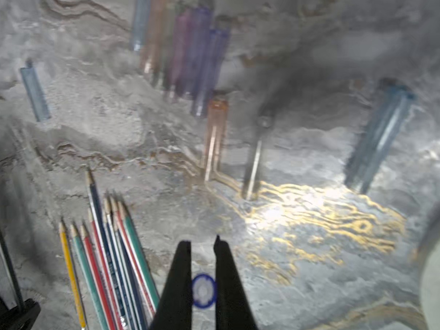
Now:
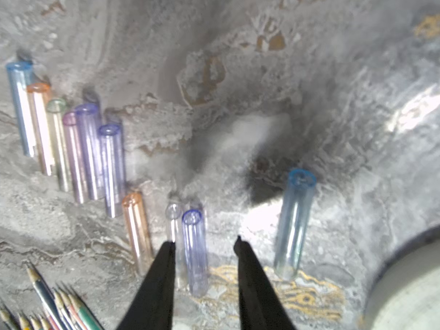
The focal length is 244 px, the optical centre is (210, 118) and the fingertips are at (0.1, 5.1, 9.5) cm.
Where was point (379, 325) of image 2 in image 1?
out of view
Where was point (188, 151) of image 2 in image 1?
[287, 64]
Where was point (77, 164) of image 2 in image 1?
[176, 64]
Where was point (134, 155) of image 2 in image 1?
[231, 64]
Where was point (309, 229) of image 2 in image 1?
[389, 152]
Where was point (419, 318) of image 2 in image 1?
out of view
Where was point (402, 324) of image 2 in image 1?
out of view
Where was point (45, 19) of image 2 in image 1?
out of view
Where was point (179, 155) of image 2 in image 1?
[276, 67]
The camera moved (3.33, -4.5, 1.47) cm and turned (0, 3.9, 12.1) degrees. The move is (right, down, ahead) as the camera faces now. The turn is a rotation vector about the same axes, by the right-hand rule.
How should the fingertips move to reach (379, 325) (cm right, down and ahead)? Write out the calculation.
Same point in image 1: out of view, so can't triangulate
Depth by eye ~ 9.5 cm
Right of the camera ~ 6.6 cm
Down from the camera ~ 7.5 cm
From the fingertips = (right, down, depth) - fingertips = (6.6, 7.5, 9.5) - (0.1, 5.1, 9.5) = (6.5, 2.4, 0.0) cm
Between the fingers? no
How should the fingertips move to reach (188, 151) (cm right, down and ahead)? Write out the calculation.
Same point in image 1: (287, 64)
Lens distortion: small
With the camera's turn undone = (287, 64) rotated by (0, -3.9, -12.1) degrees = (257, 52)
Disparity in y = 52 - 151 = -99 px
Pixels from centre = 52 - 118 = -66 px
Depth = (focal length * move down - pixels from centre * move ahead) / disparity = (244 * (-4.5) - (-66) * 1.47) / (-99) = (-1098 - (-97.02)) / (-99) = -1000.98 / (-99) = 10.1 cm
Right of the camera = (x - centre x) * depth / focal length = (188 - 210) * 10.1 / 244 = -0.9 cm
Down from the camera = (y - centre y) * depth / focal length = (151 - 118) * 10.1 / 244 = 1.4 cm
From the fingertips = (right, down, depth) - fingertips = (-0.9, 1.4, 10.1) - (0.1, 5.1, 9.5) = (-1.0, -3.7, 0.6) cm
Between the fingers? no
